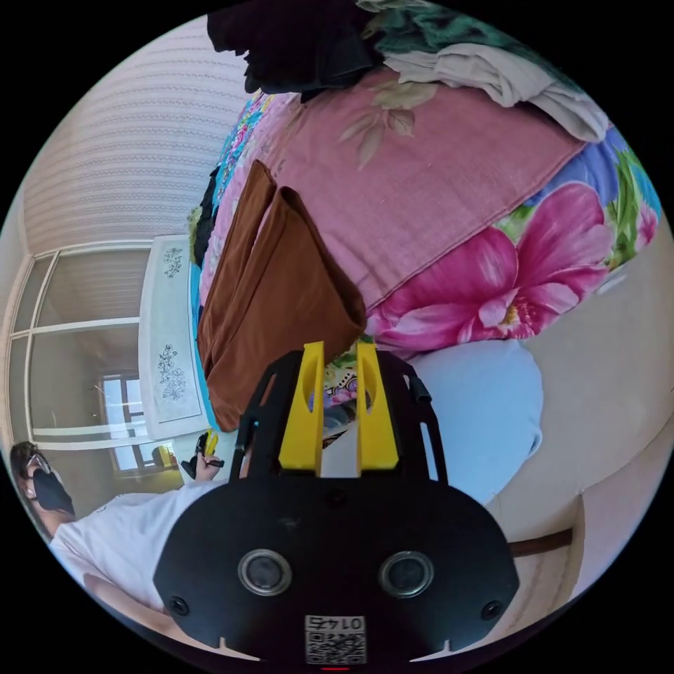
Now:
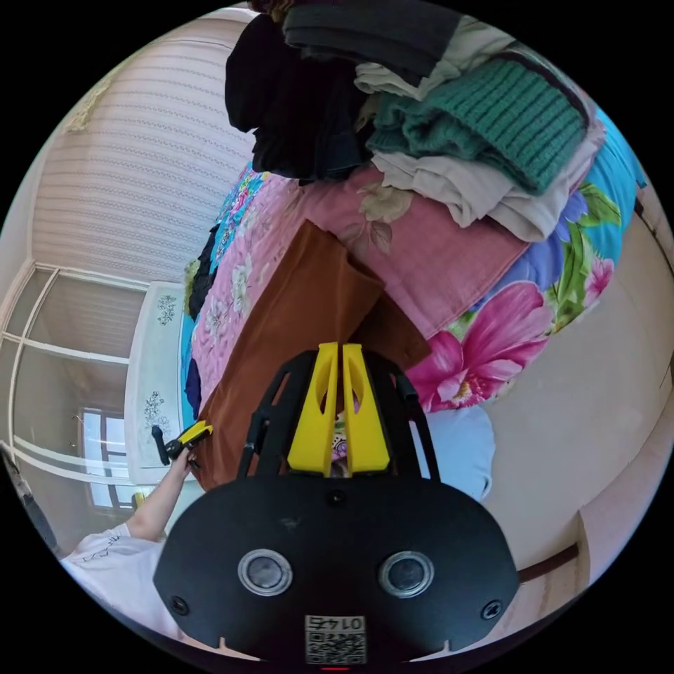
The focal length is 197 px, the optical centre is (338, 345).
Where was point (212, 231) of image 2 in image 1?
[212, 175]
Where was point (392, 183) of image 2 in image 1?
[411, 78]
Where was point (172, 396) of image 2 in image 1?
[184, 346]
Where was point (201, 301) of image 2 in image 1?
[205, 246]
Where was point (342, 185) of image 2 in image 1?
[351, 89]
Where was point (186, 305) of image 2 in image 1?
[191, 254]
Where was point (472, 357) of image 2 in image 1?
[528, 270]
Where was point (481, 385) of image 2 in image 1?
[531, 314]
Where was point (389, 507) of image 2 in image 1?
on the gripper
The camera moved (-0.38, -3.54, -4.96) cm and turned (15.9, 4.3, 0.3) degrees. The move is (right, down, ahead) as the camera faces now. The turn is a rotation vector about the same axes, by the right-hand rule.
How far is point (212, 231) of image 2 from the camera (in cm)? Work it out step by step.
Match in image 1: (212, 175)
Lens distortion: too large to triangulate
Depth by eye ≈ 105.5 cm
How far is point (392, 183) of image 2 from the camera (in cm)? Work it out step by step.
Match in image 1: (411, 78)
Lens distortion: too large to triangulate
Depth by eye ≈ 18.9 cm
